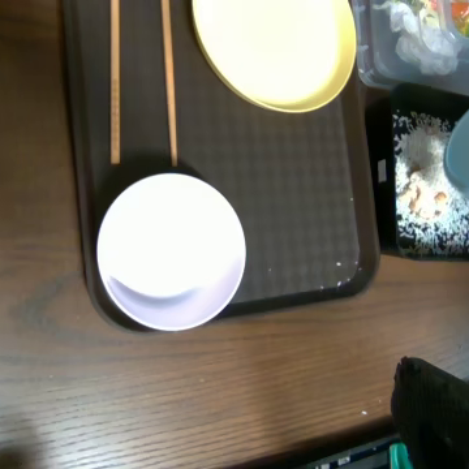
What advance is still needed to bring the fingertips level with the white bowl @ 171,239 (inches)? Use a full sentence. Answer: To be level with the white bowl @ 171,239, the gripper must still advance 10.0 inches.
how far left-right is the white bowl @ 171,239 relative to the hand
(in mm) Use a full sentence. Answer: Lining my fingers up with the white bowl @ 171,239 takes a sideways move of 10 millimeters left.
